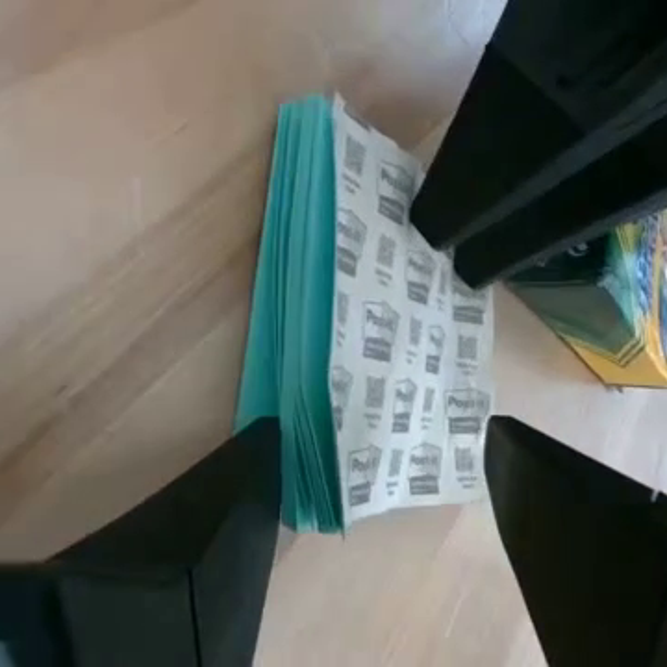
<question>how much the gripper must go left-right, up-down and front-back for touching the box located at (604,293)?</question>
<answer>The box is 70 millimeters right, 7 millimeters up and 69 millimeters forward.</answer>
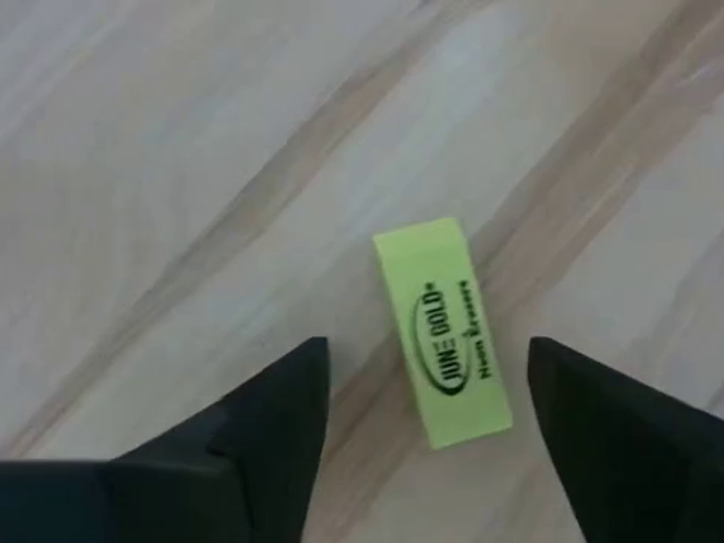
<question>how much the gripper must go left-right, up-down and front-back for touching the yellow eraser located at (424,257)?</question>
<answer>The yellow eraser is 2 millimeters left, 21 millimeters up and 9 millimeters forward.</answer>
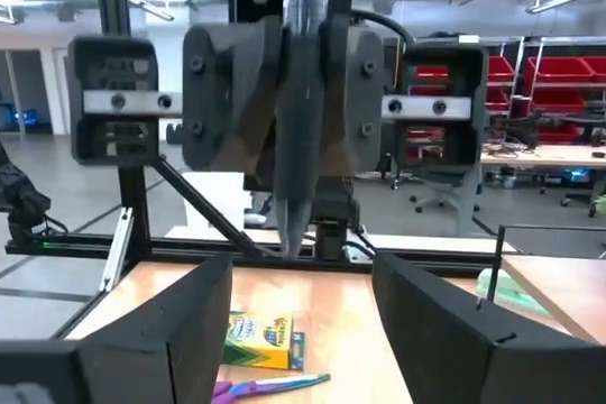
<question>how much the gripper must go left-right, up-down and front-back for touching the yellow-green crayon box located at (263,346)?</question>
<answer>The yellow-green crayon box is 15 millimeters left, 246 millimeters down and 239 millimeters forward.</answer>
